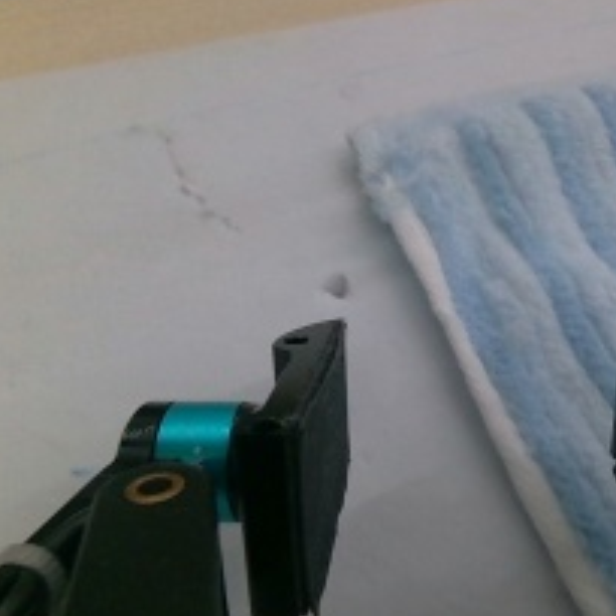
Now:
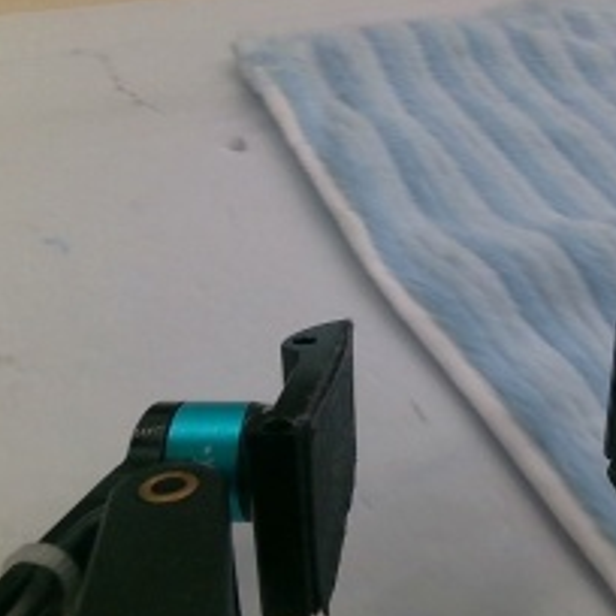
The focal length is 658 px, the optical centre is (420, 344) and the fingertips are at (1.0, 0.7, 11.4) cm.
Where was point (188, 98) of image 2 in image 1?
[276, 205]
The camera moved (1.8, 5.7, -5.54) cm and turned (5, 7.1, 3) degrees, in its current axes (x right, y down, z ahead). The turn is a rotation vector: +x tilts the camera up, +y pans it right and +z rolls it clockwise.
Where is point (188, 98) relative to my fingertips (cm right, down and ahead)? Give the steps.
Same point in image 1: (276, 205)
Lens distortion: small
With the camera's turn undone = (276, 205) rotated by (-5, -7.1, -3) degrees = (185, 270)
Parallax in y = 270 - 98 = 172 px
Pixels from centre = 270 - 344 = -74 px
Depth = (focal length × move down - pixels from centre × move ahead) / parallax = (658 × 5.7 - (-74) × (-5.54)) / 172 = (3750.6 - 409.96) / 172 = 3340.64 / 172 = 19.4 cm
Right of the camera = (x - centre x) × depth / focal length = (188 - 420) × 19.4 / 658 = -6.8 cm
Down from the camera = (y - centre y) × depth / focal length = (98 - 344) × 19.4 / 658 = -7.3 cm
From the fingertips = (right, down, depth) - fingertips = (-6.8, -7.3, 19.4) - (1.0, 0.7, 11.4) = (-7.8, -8.0, 8.0) cm
Between the fingers? no
